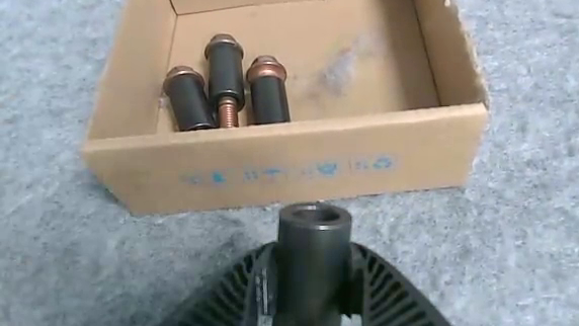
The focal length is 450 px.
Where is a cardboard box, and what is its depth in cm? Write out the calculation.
Location: (305, 167)
Opposite edges: (102, 77), (469, 45)
Apparent size = √((469 − 102)² + (77 − 45)²) = 368 px
Actual size ≈ 15.3 cm
Depth = focal length × actual size ÷ apparent size = 450 × 15.3 ÷ 368 = 18.7 cm
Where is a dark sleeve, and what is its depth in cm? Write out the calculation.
Location: (312, 281)
Opposite edges: (275, 274), (349, 283)
Apparent size = √((349 − 275)² + (283 − 274)²) = 75 px
Actual size ≈ 2.0 cm
Depth = focal length × actual size ÷ apparent size = 450 × 2.0 ÷ 75 = 12.0 cm
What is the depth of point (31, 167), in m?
0.227
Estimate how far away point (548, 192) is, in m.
0.200
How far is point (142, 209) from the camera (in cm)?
20.0
